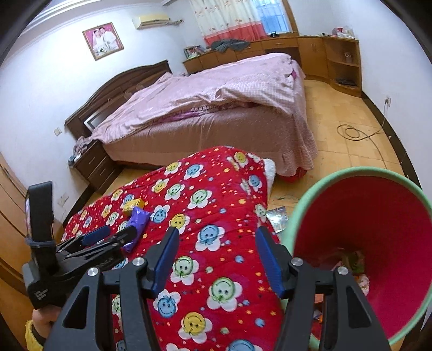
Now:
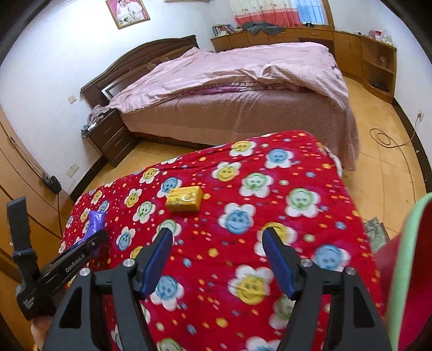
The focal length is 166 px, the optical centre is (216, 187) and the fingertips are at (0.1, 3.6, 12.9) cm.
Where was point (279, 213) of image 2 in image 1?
[183, 208]
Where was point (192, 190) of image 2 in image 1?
[136, 201]
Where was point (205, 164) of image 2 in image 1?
[148, 183]
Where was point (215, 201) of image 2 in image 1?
[150, 206]
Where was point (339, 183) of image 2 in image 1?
[232, 181]
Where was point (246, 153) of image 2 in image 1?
[174, 171]
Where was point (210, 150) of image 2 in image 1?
[153, 172]
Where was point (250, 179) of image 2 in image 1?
[171, 188]
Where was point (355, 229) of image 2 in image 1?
[236, 212]
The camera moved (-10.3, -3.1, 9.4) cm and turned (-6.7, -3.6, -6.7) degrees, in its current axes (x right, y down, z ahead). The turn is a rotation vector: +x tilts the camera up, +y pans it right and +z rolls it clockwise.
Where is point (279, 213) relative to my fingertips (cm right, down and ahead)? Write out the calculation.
In image 1: (183, 208)
Lens distortion: small
Corrected for the turn = (183, 208) rotated by (6.7, 3.6, 6.7) degrees = (193, 185)
Disparity in x = 193 - 279 = -86 px
Pixels from centre = 193 - 216 = -23 px
Depth = (focal length · move right - pixels from centre · move ahead) / disparity = (166 · (-10.3) - (-23) · 9.4) / (-86) = (-1709.8 - (-216.2)) / (-86) = -1493.6 / (-86) = 17.4 cm
Right of the camera ≈ 6.9 cm
Down from the camera ≈ 2.9 cm
Offset = (right, down, depth) - fingertips = (6.9, 2.9, 17.4) - (0.1, 3.6, 12.9) = (6.8, -0.7, 4.5) cm
Is that point where the fingertips would close? no
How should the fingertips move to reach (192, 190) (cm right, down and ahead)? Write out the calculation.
In image 1: (136, 201)
Lens distortion: too large to triangulate
Depth ≈ 20.3 cm
Right of the camera = (x - centre x) · depth / focal length = (192 - 216) · 20.3 / 166 = -2.9 cm
Down from the camera = (y - centre y) · depth / focal length = (190 - 187) · 20.3 / 166 = 0.4 cm
Offset = (right, down, depth) - fingertips = (-2.9, 0.4, 20.3) - (0.1, 3.6, 12.9) = (-3.0, -3.2, 7.4) cm
Is that point where the fingertips would close? no
